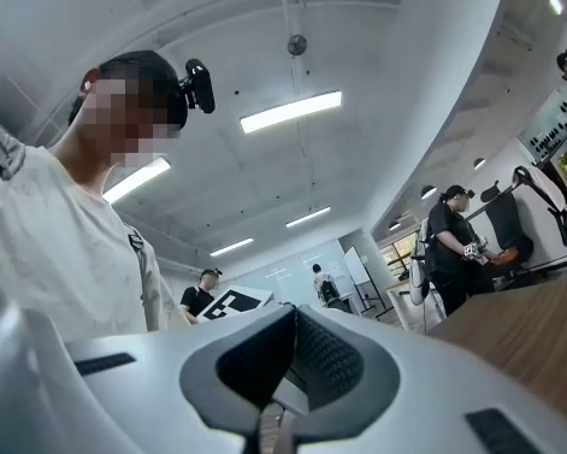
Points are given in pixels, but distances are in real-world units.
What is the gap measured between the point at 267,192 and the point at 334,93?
2.95m

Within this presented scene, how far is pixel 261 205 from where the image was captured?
479.4cm

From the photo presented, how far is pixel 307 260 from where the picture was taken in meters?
5.42

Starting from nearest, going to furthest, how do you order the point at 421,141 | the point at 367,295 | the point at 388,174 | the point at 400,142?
the point at 421,141, the point at 400,142, the point at 388,174, the point at 367,295

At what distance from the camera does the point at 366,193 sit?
177.20 inches

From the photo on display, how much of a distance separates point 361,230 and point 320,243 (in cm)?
138.5

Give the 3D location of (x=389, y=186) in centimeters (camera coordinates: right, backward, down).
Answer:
(223.3, -339.6, -85.1)

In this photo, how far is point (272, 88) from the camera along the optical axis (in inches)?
86.89

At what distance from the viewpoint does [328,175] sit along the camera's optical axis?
14.642ft

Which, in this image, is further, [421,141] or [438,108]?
[421,141]

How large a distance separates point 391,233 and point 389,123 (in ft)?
14.46

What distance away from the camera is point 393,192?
3363 mm

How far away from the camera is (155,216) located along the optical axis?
3870 millimetres

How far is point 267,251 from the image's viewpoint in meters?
5.78

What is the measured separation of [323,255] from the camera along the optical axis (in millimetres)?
5351

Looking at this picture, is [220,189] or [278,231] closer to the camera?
[220,189]

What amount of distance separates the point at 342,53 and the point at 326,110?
997mm

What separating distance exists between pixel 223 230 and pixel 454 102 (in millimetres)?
5692

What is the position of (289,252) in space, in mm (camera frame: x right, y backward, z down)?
(182, -5639, 791)

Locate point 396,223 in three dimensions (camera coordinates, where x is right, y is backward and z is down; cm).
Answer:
(400.6, -573.9, -8.8)

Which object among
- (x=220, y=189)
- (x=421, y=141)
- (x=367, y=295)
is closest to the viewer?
(x=421, y=141)

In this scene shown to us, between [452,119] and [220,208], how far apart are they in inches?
188.50

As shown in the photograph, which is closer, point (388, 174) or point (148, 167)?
point (148, 167)
